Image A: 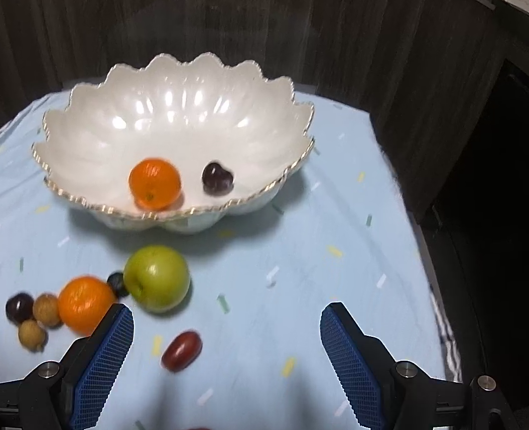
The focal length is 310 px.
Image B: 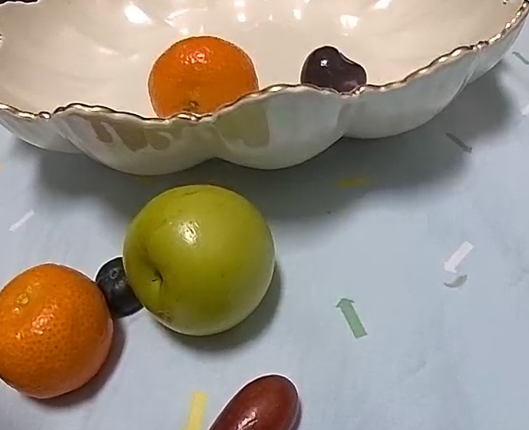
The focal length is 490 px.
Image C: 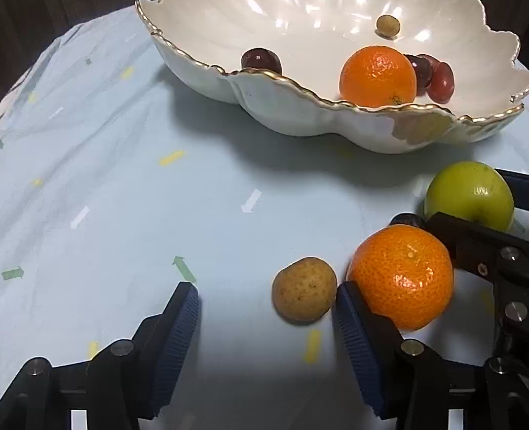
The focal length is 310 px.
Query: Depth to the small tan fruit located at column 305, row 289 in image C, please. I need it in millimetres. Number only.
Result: 114
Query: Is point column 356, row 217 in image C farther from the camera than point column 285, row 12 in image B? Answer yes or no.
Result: no
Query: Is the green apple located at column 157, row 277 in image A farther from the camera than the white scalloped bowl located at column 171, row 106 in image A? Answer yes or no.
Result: no
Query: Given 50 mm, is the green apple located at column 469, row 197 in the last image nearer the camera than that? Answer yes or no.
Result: no
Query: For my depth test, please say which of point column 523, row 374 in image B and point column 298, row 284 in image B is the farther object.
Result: point column 298, row 284 in image B
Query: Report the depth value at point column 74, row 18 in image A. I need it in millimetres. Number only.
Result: 443
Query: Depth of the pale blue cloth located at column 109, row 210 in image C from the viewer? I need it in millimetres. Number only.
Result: 153
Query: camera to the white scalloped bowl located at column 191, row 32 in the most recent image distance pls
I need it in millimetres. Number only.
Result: 196
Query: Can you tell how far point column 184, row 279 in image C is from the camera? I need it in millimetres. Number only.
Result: 136
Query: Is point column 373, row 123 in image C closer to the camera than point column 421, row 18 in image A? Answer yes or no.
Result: yes
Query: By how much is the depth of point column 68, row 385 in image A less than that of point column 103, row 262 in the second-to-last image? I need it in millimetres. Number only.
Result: 135
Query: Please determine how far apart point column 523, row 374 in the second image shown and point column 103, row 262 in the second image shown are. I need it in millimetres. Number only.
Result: 162
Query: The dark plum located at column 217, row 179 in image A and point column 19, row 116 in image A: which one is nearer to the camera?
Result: dark plum located at column 217, row 179 in image A
